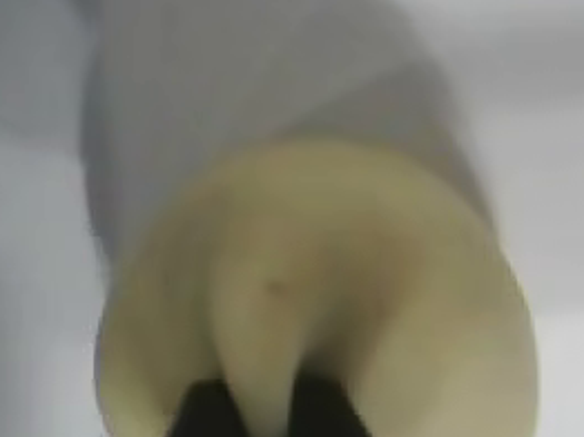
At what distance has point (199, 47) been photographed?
6.22 inches

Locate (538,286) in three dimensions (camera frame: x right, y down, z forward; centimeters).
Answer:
(3.4, 0.9, 16.0)

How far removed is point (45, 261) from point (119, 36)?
0.131 feet

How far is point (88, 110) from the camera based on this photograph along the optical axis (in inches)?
6.59

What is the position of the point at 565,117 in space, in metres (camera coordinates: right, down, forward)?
(0.036, -0.013, 0.152)

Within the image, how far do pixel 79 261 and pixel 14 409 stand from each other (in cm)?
3.0

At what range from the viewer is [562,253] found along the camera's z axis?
6.23 inches

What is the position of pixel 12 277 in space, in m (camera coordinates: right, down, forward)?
(-0.045, 0.009, 0.181)

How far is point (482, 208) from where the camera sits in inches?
6.20

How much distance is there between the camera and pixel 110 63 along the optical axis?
16.3cm

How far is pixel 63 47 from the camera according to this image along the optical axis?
0.540 feet

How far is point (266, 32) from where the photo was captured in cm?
15.5

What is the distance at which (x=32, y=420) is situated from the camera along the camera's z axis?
0.189m

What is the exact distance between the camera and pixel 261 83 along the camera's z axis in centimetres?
15.7

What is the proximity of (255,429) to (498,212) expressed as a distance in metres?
0.060
